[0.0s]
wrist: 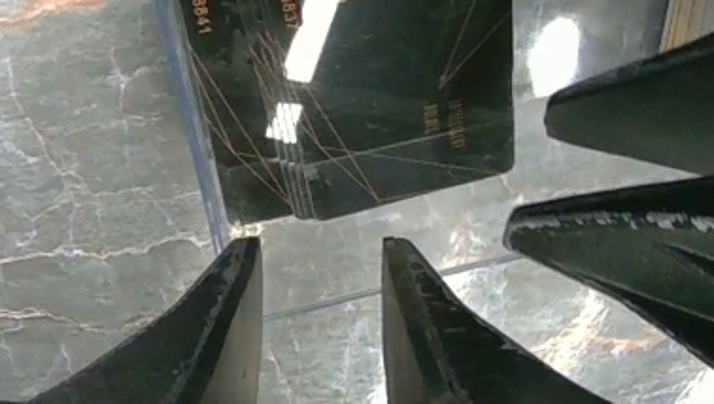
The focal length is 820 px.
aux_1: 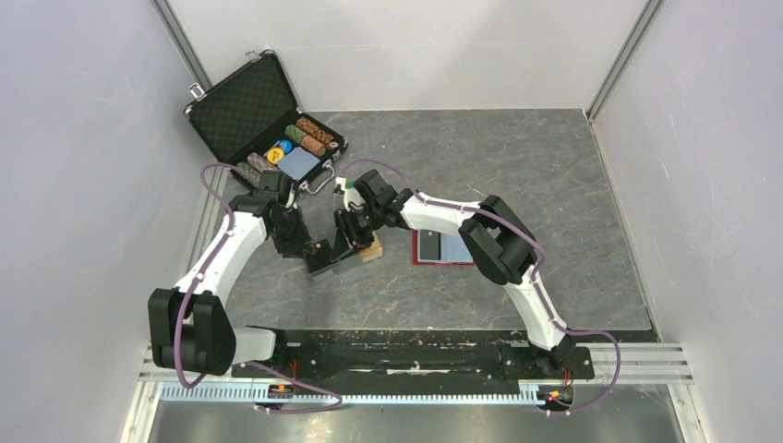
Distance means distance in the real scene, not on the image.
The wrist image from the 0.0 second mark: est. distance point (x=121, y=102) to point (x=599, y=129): 4.9 inches
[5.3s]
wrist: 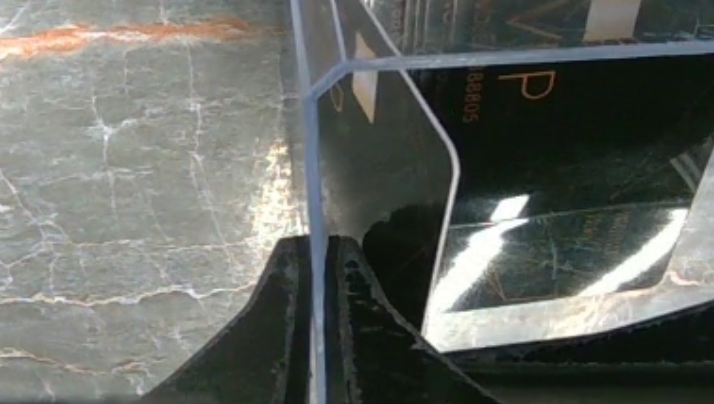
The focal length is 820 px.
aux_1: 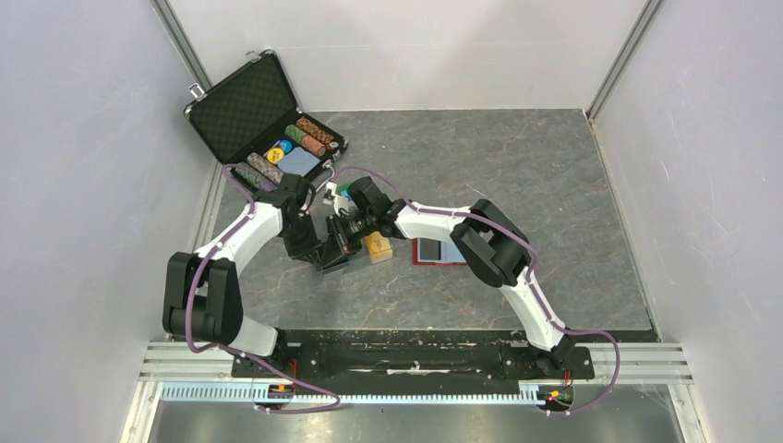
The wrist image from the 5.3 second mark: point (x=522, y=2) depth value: 5.1 inches
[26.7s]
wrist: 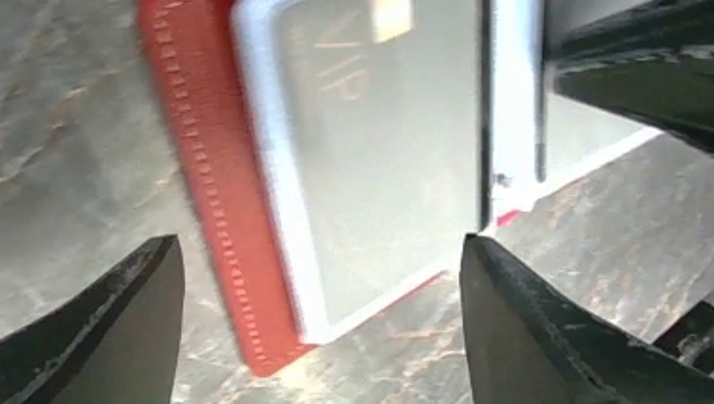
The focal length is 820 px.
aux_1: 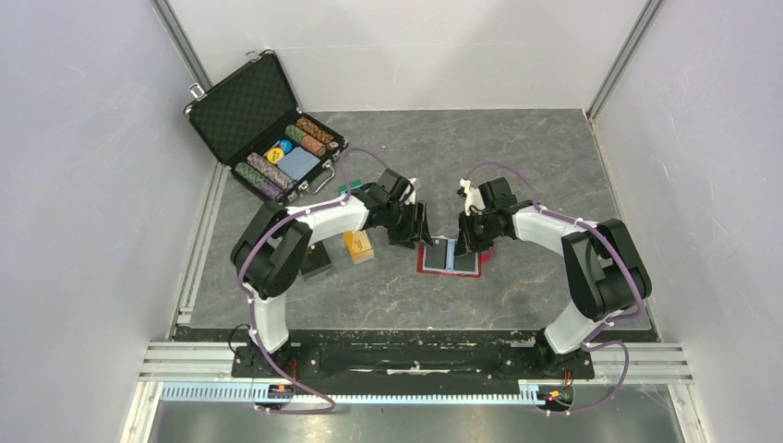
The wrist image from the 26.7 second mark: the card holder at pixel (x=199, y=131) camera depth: 6.2 inches
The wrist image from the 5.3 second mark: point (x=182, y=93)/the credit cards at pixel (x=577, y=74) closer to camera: The credit cards at pixel (x=577, y=74)
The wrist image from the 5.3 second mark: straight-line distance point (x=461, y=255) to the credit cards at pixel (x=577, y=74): 1.9 inches
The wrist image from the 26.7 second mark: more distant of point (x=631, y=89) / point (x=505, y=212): Point (x=505, y=212)
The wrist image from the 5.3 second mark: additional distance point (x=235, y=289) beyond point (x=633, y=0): 3.7 inches
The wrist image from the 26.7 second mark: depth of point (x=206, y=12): 5.7 inches
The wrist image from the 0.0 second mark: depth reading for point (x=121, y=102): 8.5 inches
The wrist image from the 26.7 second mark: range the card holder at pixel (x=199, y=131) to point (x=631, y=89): 3.8 inches
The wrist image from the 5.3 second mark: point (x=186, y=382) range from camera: 3.4 inches
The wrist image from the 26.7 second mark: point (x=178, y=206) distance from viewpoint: 6.5 inches
